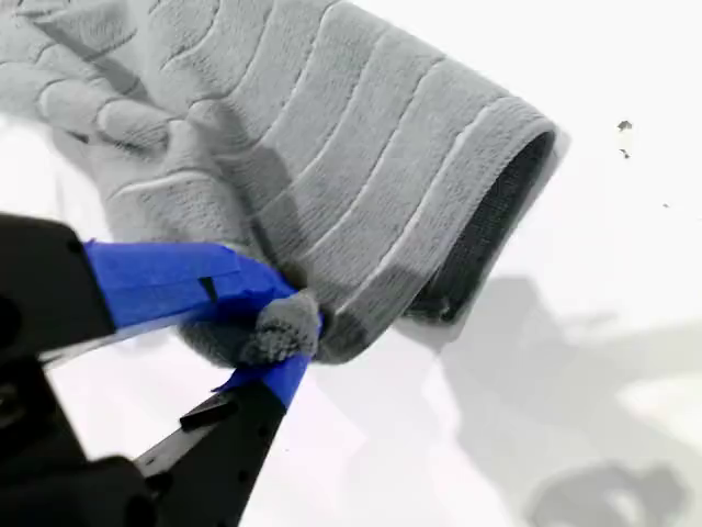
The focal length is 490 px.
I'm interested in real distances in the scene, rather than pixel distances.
The direct distance between the spot at (660, 91) and the spot at (496, 92) works out to 44 millimeters.
The direct distance between the spot at (585, 116) and the spot at (421, 412) works out to 118 millimeters.
The direct distance between the spot at (578, 495) and the spot at (305, 477) works out to 115 millimeters.
The spot at (660, 91) lies at roughly 138 millimeters from the camera.
Of the two, the spot at (585, 116) and the spot at (421, 412), the farther is the spot at (421, 412).
